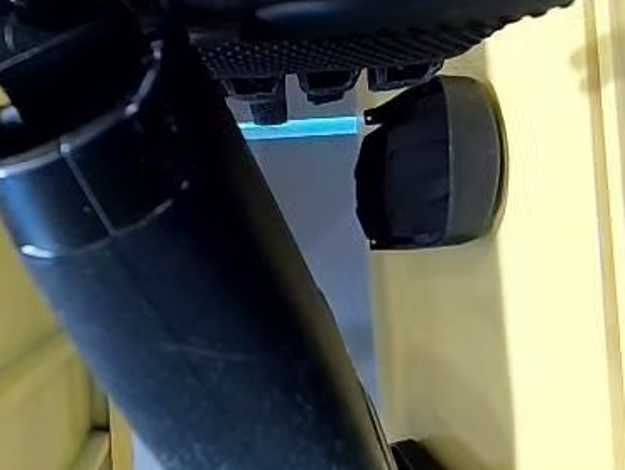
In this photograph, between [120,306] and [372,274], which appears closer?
[120,306]

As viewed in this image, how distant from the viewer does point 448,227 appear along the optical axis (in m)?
0.366

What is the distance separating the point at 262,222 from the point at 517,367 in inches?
14.01

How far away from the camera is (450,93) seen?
0.359 metres

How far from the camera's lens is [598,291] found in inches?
11.50

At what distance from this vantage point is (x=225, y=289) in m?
0.063

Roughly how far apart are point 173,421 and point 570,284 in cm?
29.7

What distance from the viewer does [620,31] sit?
0.890 ft

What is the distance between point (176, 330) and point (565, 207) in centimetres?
29.9

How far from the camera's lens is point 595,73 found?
28.1 centimetres

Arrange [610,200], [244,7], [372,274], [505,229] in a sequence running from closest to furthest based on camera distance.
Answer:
[244,7] → [610,200] → [505,229] → [372,274]

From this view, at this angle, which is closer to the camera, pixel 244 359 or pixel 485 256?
pixel 244 359

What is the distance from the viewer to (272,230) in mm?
68

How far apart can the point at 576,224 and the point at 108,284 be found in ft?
0.984

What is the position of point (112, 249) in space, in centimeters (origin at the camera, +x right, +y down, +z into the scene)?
(-2.3, 0.2, 5.6)

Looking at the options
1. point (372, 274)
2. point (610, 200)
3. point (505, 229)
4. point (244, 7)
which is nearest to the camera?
point (244, 7)

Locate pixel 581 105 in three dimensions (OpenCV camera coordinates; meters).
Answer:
(0.148, -0.072, 0.291)

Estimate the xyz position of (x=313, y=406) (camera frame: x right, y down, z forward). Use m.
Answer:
(0.000, 0.025, 0.077)

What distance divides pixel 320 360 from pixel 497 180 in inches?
12.51

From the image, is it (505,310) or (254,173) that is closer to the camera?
(254,173)

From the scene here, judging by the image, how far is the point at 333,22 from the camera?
0.209 ft

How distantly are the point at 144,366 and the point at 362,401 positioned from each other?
4.0 cm

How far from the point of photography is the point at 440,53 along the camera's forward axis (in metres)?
0.090
